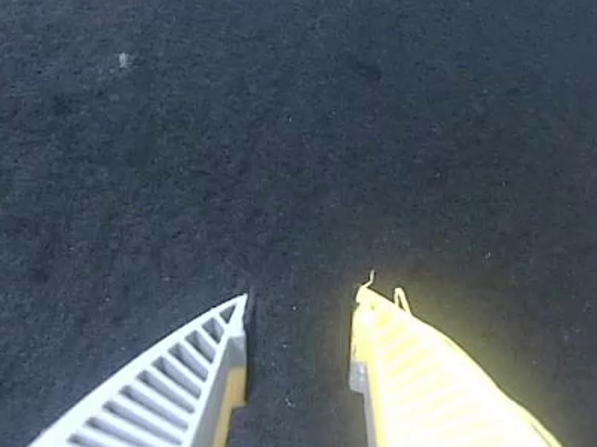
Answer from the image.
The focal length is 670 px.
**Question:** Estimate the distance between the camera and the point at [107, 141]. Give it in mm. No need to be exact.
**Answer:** 251 millimetres.

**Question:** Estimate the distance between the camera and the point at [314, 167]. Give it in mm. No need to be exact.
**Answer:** 247 millimetres.

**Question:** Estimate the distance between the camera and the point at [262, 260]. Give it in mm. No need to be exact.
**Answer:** 224 millimetres.

